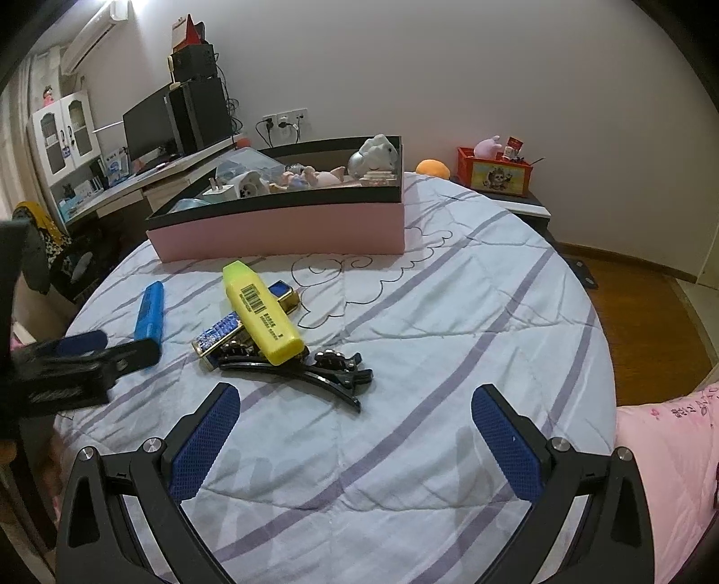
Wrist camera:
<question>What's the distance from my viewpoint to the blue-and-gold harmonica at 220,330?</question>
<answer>16.2cm</answer>
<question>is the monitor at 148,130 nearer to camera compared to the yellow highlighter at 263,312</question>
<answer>No</answer>
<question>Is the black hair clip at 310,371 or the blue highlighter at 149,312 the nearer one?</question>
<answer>The black hair clip</answer>
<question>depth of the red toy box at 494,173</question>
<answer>97.0cm</answer>
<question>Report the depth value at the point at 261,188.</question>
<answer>30.4cm</answer>
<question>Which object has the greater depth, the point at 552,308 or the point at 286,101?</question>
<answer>The point at 286,101</answer>
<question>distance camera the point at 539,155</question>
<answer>100.3cm</answer>
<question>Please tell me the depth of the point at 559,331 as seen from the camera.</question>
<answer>14.3cm</answer>
